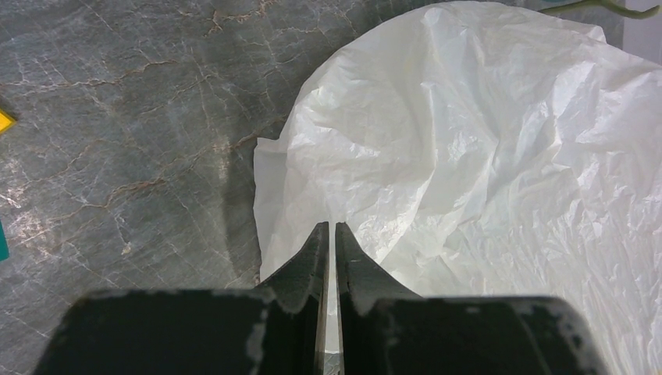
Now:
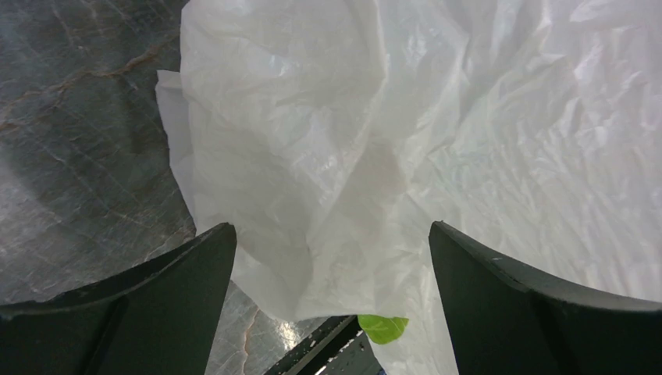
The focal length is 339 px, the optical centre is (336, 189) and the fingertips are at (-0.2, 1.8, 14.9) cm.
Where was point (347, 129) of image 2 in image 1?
[404, 203]
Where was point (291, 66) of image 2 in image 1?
[365, 151]
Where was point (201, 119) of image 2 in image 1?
[297, 183]
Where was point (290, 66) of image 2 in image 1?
[365, 151]
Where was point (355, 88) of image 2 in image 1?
[412, 174]
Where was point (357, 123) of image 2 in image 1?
[411, 199]
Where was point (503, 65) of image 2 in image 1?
[523, 165]
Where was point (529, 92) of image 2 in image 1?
[543, 189]
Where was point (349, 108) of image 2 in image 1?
[406, 188]
